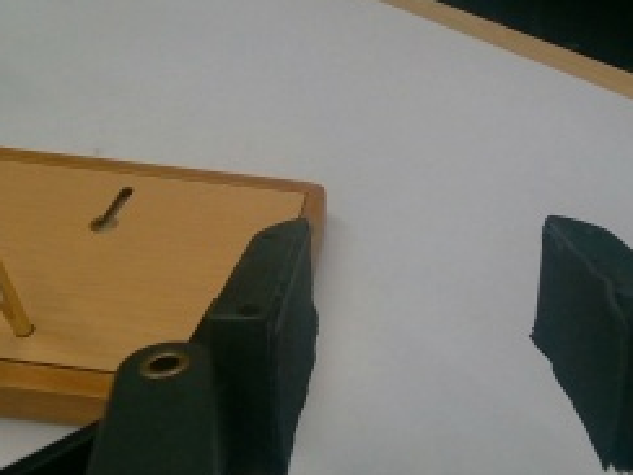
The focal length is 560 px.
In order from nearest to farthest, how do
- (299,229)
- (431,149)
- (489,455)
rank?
(299,229), (489,455), (431,149)

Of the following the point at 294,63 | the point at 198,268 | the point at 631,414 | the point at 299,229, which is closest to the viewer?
the point at 631,414

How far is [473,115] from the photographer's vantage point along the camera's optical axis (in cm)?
35.1

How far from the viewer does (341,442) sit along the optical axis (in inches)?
7.45

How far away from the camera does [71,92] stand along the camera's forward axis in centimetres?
35.4

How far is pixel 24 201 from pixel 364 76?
0.23m

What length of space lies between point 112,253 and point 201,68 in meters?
0.20

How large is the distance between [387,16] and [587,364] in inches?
17.30

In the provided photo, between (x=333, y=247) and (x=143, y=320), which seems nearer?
(x=143, y=320)

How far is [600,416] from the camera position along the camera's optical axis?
0.248 feet

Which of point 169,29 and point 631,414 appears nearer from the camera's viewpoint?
point 631,414

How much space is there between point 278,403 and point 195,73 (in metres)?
0.34

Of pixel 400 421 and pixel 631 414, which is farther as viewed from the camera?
pixel 400 421

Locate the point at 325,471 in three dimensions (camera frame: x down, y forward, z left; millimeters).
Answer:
(74, 182, -3)

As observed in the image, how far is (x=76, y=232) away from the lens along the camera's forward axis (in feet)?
0.75

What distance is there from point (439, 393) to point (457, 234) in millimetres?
89

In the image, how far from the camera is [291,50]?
1.339 ft

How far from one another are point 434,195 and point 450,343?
9.4cm

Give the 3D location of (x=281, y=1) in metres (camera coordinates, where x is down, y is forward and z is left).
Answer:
(-0.202, 0.480, 0.029)

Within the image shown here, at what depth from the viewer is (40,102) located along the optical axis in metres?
0.34

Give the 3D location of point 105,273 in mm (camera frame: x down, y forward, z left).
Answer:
(13, 213, 76)

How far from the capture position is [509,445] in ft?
0.62

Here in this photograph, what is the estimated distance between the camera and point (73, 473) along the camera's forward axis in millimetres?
67
